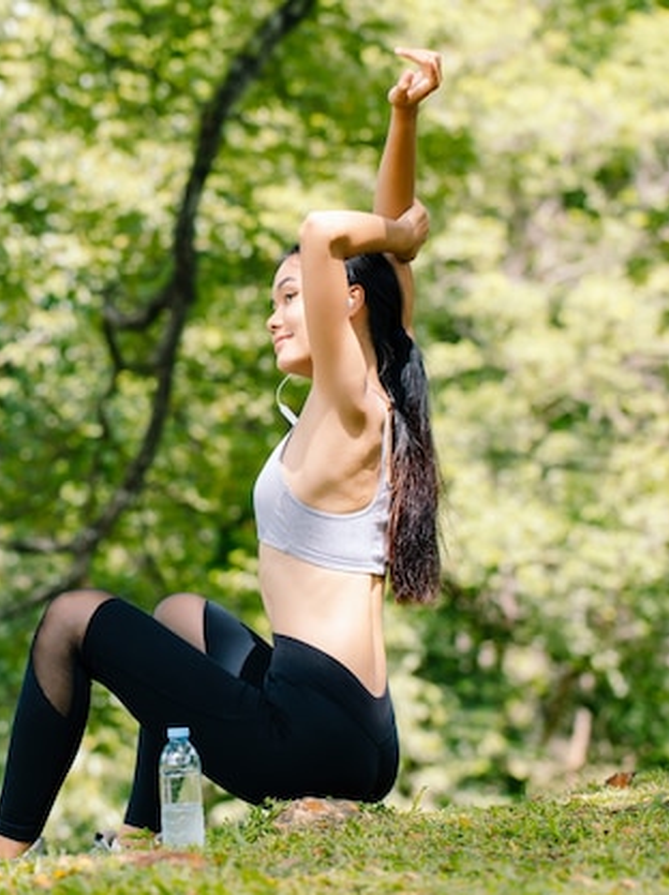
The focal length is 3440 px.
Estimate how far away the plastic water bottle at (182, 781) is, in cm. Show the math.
Edge pixels: (180, 727), (183, 849)
Actual size ≈ 23.4 cm
Apparent size = √((183 - 180)² + (849 - 727)²) = 122 px
Distance = focal length · actual size / apparent size = 3440 · 23.4 / 122 = 659.8 cm
